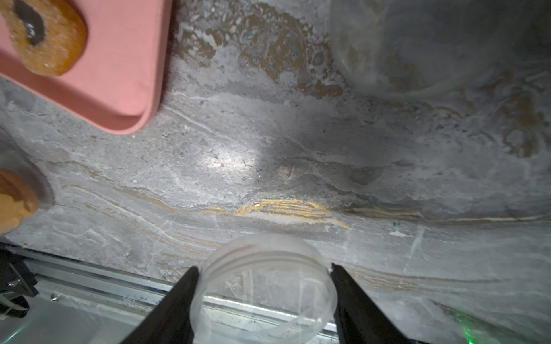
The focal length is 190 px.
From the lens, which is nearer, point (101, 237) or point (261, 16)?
point (261, 16)

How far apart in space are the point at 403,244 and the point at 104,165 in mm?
224

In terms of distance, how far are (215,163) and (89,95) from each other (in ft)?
0.309

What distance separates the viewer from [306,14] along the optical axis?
87 millimetres

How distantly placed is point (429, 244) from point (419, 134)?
6.7cm

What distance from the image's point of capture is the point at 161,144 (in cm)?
13.4

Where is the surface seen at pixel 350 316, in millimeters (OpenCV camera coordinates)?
(33, 54, 75)

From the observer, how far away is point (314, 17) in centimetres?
8.7

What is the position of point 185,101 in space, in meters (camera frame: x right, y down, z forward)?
(-0.049, -0.038, 0.117)

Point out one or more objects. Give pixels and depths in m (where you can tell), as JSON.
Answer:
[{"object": "brown heart cookie", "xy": [44, 39], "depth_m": 0.108}, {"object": "clear lid", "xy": [265, 286]}]

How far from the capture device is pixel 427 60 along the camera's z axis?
0.083 m

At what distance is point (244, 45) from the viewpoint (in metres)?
0.097

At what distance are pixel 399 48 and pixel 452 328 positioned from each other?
0.593ft

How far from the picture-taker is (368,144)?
4.03 inches

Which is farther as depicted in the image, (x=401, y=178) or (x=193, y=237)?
(x=193, y=237)

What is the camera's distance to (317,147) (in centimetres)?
10.9

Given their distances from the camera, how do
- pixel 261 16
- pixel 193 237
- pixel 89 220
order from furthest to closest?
pixel 89 220, pixel 193 237, pixel 261 16

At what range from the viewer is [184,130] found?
0.125m
